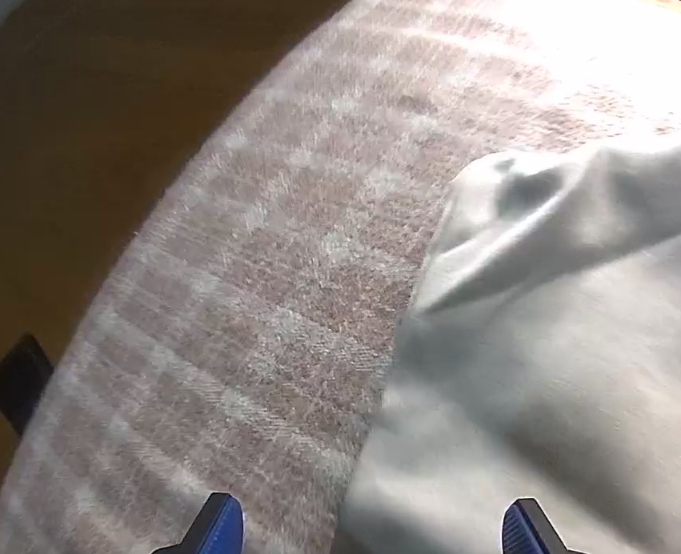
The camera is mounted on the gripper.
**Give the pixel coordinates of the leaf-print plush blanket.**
This image doesn't seem to have a leaf-print plush blanket in it.

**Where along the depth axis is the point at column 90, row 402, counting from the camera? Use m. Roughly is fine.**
0.21 metres

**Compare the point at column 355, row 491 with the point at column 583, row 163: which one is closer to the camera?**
The point at column 355, row 491

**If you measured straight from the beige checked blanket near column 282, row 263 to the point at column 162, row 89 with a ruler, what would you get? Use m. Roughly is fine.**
0.78 metres

